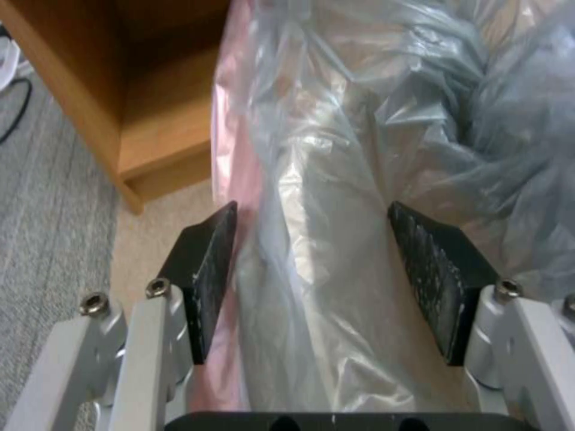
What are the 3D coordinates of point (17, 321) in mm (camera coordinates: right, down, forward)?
(-370, 111, 398)

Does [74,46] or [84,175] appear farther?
[84,175]

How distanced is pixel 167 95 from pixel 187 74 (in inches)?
1.86

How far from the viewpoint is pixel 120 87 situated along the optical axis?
1.583ft

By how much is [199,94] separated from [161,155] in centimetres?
10.6

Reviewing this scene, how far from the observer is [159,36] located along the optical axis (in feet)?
1.884

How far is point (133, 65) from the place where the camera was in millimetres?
540

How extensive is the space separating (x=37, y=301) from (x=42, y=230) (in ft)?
0.359

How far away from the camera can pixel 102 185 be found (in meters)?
0.508

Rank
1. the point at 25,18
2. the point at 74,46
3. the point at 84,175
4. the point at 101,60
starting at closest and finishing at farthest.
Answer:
the point at 25,18
the point at 74,46
the point at 101,60
the point at 84,175

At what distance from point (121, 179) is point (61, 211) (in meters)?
0.165

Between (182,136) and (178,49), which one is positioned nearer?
(182,136)

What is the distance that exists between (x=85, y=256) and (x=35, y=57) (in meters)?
0.225

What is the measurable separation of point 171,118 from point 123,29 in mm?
224

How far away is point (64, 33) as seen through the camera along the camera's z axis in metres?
0.357

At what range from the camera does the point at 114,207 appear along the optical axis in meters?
0.480

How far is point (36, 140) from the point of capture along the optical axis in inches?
23.30

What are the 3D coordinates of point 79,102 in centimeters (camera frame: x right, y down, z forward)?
(-25.5, -10.3, 35.6)

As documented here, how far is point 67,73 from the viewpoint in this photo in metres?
0.346

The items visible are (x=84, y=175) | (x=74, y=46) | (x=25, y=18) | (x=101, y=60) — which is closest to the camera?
(x=25, y=18)

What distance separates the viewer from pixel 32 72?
2.364 feet

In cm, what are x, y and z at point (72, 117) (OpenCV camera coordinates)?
(-25.7, -8.7, 34.7)

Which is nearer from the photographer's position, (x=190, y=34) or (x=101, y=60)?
(x=101, y=60)
